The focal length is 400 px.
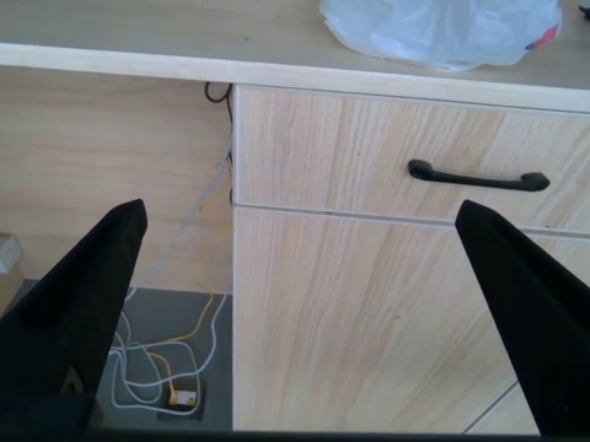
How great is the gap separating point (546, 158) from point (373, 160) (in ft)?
0.507

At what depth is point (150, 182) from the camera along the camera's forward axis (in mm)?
982

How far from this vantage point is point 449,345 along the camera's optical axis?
1.839 ft

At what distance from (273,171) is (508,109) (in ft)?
0.649

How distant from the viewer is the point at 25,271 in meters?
1.212

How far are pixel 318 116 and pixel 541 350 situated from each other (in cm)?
26.5

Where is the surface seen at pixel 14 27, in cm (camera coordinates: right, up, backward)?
(-23.7, 16.3, -32.8)

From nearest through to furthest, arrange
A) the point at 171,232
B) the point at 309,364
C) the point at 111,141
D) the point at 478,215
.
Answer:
the point at 478,215
the point at 309,364
the point at 111,141
the point at 171,232

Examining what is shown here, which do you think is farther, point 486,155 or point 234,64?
point 486,155

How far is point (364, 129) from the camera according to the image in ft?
1.105

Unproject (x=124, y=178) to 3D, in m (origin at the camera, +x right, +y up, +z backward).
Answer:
(-0.421, 0.105, -0.976)

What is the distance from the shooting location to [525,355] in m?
0.097

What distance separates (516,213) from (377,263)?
0.144 m

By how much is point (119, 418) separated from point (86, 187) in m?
0.594

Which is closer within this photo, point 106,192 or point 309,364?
point 309,364

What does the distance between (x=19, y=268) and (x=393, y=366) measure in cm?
114.8

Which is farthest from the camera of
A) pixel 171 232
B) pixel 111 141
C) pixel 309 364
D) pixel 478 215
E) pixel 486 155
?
pixel 171 232

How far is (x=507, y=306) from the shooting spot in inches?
4.15

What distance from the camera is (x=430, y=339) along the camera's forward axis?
55.2 cm

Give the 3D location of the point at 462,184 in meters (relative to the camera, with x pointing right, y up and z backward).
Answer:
(0.152, 0.033, -0.375)

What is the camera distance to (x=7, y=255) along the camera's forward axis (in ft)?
3.554

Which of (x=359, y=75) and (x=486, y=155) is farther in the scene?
(x=486, y=155)

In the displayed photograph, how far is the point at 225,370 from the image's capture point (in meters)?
1.100
